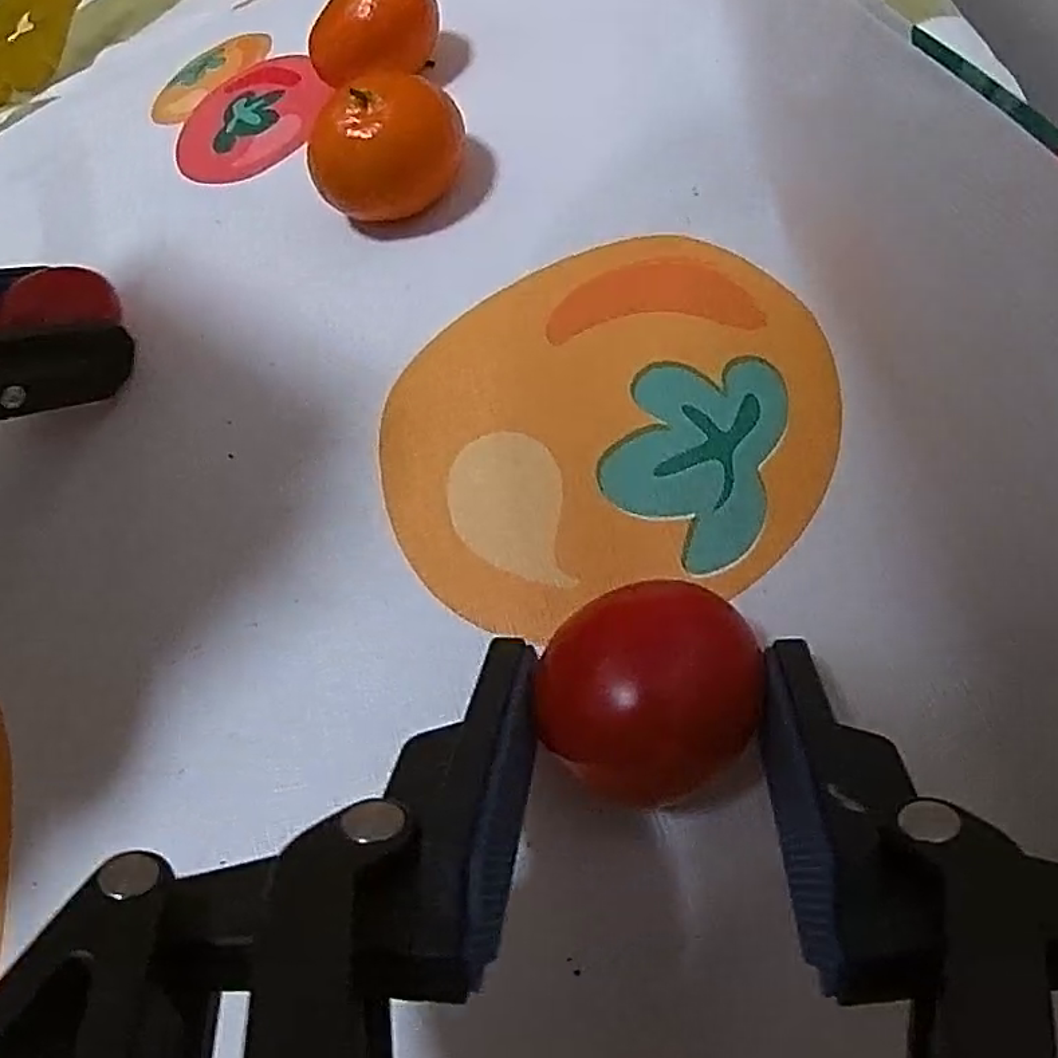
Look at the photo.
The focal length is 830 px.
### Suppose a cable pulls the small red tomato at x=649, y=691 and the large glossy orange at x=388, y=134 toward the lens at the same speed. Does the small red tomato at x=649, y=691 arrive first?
Yes

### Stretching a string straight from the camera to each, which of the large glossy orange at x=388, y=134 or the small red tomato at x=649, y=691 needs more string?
The large glossy orange

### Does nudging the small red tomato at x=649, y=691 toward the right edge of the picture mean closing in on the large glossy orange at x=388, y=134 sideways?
No

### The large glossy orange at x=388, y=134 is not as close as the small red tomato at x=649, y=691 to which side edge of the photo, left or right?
Right

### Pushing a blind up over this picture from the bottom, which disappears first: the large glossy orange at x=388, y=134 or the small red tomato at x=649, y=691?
The small red tomato

